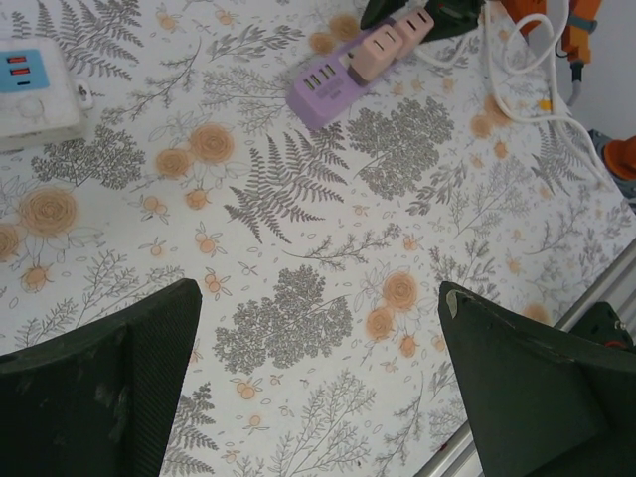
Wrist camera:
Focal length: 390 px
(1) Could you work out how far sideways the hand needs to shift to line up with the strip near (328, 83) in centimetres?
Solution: right by 1 cm
